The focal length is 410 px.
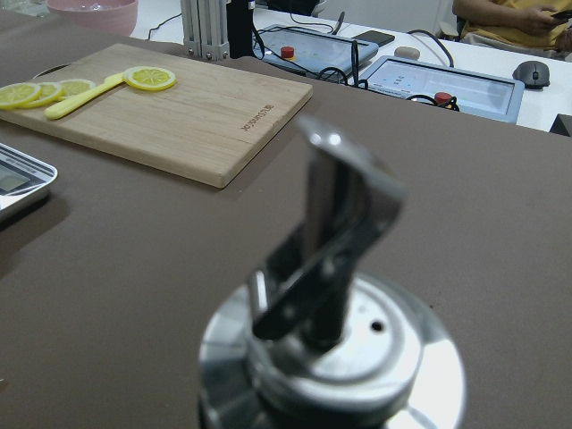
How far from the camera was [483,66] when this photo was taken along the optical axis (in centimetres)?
96.2

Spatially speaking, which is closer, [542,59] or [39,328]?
[39,328]

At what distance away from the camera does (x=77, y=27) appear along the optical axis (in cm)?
74.9

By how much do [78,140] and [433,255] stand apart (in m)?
0.38

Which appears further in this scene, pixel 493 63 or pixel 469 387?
pixel 493 63

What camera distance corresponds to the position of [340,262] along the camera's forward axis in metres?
0.13

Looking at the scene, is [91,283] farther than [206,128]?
No

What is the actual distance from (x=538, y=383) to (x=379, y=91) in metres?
0.61

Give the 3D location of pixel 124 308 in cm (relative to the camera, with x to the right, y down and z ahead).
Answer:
(-11.2, 6.6, 28.5)

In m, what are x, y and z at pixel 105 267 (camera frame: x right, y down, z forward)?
(-0.137, 0.041, 0.313)

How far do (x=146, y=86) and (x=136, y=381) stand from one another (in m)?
0.38

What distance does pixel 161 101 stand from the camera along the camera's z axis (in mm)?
496

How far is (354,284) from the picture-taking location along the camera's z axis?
163mm

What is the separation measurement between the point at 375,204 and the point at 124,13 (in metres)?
0.98

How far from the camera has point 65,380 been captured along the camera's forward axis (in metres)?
0.24

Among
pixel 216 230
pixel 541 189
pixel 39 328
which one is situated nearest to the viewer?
pixel 39 328

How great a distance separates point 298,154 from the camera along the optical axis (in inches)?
17.69

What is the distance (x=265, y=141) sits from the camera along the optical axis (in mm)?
454

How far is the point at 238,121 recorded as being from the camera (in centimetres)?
46.5

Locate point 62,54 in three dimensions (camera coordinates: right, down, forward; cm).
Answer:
(-35.1, -24.7, 64.3)

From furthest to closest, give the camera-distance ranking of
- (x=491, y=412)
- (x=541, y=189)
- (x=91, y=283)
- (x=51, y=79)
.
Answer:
(x=51, y=79)
(x=541, y=189)
(x=91, y=283)
(x=491, y=412)

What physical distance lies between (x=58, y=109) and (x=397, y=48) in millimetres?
808

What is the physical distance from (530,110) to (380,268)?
668mm
